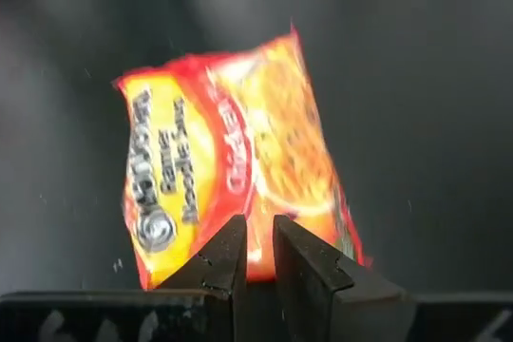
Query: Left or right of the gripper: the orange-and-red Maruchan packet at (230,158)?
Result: left
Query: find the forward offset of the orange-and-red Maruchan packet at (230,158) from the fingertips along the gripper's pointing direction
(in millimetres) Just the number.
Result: 44
